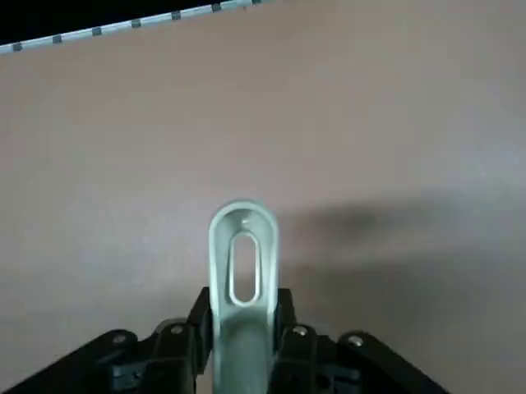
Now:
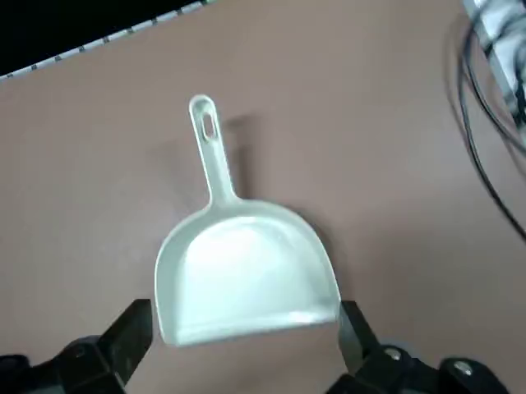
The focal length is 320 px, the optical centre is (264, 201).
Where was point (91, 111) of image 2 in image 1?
[56, 138]
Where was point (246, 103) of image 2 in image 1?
[301, 167]
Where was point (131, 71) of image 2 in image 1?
[127, 86]
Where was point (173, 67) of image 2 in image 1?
[194, 91]
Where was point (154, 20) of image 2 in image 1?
[175, 14]
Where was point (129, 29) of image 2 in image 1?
[135, 22]
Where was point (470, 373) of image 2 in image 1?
on the gripper
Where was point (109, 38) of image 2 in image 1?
[102, 29]
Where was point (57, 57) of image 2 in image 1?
[14, 45]
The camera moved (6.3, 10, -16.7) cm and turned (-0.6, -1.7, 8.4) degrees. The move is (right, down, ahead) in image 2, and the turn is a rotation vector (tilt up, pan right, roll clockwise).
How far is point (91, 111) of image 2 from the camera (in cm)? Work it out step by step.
Same point in image 1: (56, 138)
Lens distortion: small
With the camera's turn undone = (56, 138) rotated by (0.6, 1.7, -8.4) degrees = (62, 166)
Parallax in y = 166 - 111 = 55 px
Pixels from centre = 166 - 201 = -35 px
Depth = (focal length · move down - pixels from centre · move ahead) / parallax = (320 · 10 - (-35) · (-16.7)) / 55 = (3200 - 584.5) / 55 = 2615.5 / 55 = 47.6 cm
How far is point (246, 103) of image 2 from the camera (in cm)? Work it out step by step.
Same point in image 1: (301, 167)
Lens distortion: small
With the camera's turn undone = (301, 167) rotated by (0.6, 1.7, -8.4) degrees = (305, 158)
Parallax in x = 305 - 246 = 59 px
Pixels from centre = 305 - 264 = 41 px
Depth = (focal length · move right - pixels from centre · move ahead) / parallax = (320 · 6.3 - 41 · (-16.7)) / 59 = (2016 - (-684.7)) / 59 = 2700.7 / 59 = 45.8 cm
